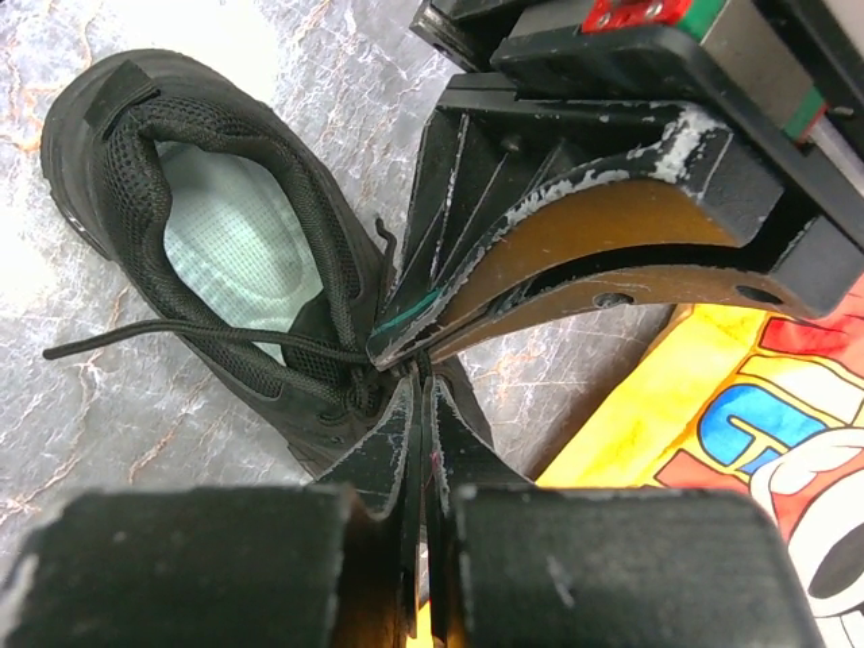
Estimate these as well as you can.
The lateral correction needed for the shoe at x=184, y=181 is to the left.
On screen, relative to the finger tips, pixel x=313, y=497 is lower.
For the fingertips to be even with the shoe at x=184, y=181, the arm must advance 8.7 cm.
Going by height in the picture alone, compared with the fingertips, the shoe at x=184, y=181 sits higher.
